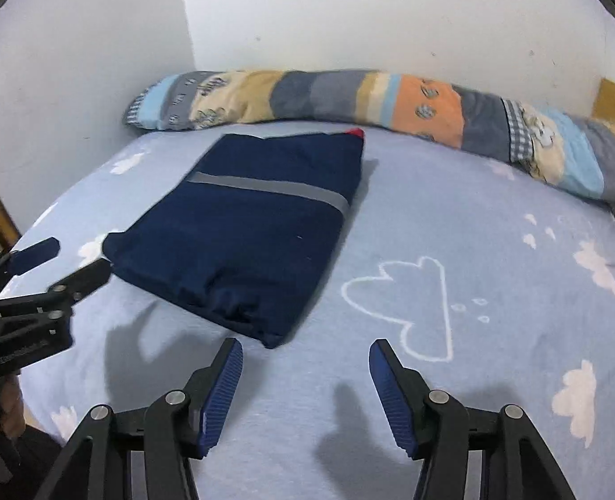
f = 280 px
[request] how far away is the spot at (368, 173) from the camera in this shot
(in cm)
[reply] about 43.9 cm
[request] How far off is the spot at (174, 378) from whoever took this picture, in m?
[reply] about 0.200 m
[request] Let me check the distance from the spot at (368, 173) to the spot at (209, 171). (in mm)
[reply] about 253 mm
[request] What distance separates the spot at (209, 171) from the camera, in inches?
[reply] about 14.3 in
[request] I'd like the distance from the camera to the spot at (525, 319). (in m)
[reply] about 0.220 m
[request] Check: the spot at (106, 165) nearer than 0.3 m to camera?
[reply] no
